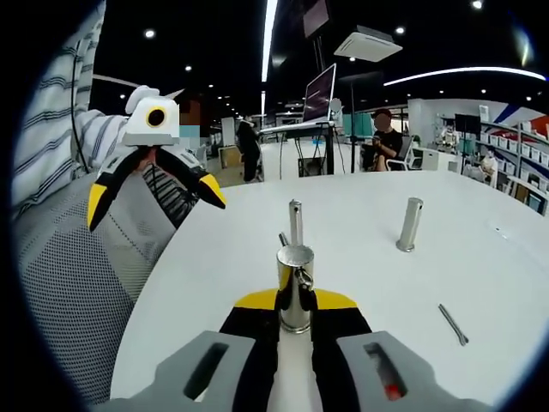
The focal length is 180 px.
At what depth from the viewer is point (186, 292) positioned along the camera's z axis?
15.6 cm

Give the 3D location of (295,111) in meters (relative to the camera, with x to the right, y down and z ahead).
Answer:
(0.267, -2.926, 4.815)

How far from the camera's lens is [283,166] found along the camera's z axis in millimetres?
1991

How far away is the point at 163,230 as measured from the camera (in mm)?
268

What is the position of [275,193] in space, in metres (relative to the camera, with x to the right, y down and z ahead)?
(-0.026, -0.040, 0.443)

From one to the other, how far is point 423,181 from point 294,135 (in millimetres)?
511

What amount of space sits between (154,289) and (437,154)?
3.52 meters

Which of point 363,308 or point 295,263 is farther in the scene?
point 363,308

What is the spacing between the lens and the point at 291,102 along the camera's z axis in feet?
15.35

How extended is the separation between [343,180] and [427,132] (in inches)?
213.83

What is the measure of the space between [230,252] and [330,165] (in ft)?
2.44

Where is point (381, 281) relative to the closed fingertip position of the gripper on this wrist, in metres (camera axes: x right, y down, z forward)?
(0.092, 0.010, 0.030)

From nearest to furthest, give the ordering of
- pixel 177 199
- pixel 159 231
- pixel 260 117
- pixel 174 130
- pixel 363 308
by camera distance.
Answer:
pixel 363 308
pixel 174 130
pixel 159 231
pixel 177 199
pixel 260 117

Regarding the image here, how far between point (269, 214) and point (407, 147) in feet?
7.43

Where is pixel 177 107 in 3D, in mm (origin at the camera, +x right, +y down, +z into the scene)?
(-148, -138, 183)

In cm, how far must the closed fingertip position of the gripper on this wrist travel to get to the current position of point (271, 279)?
5.5

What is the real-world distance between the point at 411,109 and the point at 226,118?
5.58m

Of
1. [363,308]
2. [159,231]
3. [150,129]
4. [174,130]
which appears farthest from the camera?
[159,231]

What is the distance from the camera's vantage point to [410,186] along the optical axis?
0.44 m

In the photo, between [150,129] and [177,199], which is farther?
[177,199]

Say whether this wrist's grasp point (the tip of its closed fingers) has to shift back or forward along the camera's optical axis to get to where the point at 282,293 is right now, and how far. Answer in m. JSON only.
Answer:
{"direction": "back", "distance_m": 0.023}

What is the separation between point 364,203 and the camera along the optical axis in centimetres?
34.4

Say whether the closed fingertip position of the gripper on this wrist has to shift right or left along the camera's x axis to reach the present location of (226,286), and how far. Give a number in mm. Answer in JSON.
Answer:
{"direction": "left", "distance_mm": 66}

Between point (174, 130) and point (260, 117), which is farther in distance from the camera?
point (260, 117)

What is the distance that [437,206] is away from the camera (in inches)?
11.86

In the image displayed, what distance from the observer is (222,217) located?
330 mm

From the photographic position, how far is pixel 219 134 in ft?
15.42
